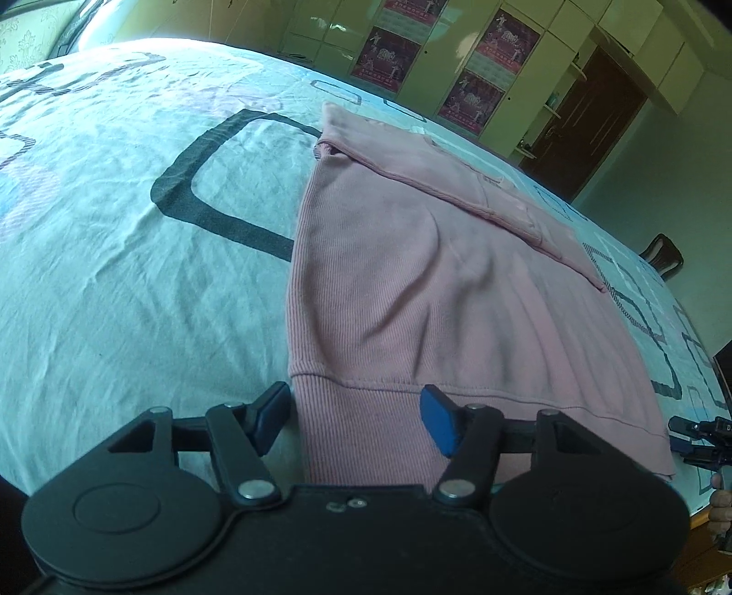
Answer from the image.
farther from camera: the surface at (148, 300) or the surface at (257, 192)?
The surface at (257, 192).
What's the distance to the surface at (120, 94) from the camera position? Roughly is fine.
Approx. 0.26 m.
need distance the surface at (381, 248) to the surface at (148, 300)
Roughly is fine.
Approx. 0.17 m.
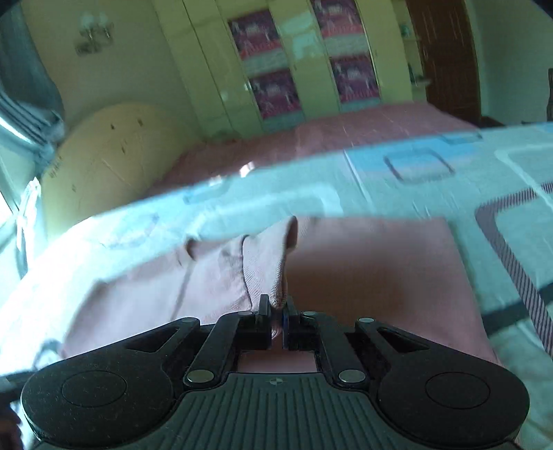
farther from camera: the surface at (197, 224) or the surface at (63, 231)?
The surface at (63, 231).
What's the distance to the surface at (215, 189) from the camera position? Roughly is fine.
Approx. 0.54 m.
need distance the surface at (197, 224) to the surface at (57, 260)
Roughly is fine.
Approx. 0.52 m.
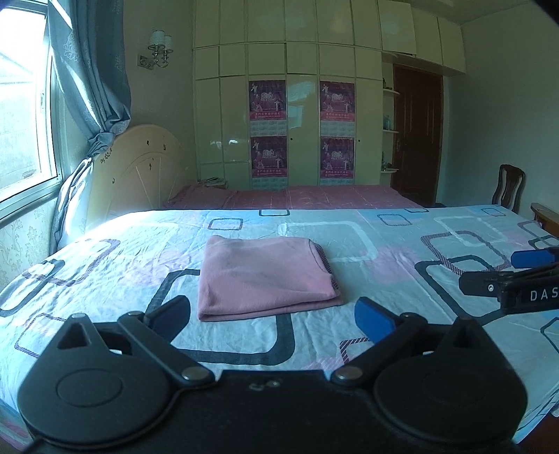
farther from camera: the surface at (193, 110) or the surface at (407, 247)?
The surface at (193, 110).
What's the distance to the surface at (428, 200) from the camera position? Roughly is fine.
Approx. 3.44 m.
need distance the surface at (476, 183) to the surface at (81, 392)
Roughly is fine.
Approx. 3.68 m.
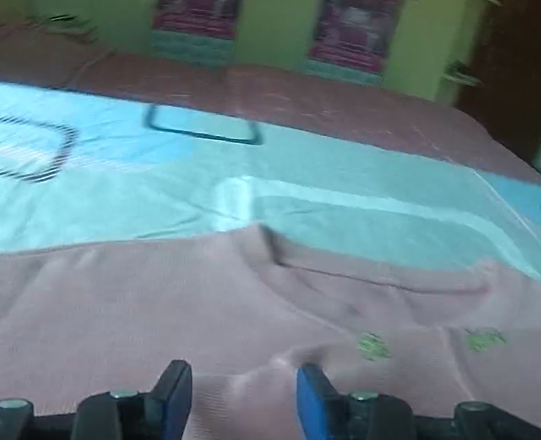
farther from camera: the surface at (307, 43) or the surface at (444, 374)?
The surface at (307, 43).
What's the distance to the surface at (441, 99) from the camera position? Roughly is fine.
Approx. 2.81 m.
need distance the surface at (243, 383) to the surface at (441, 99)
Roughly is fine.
Approx. 2.92 m.
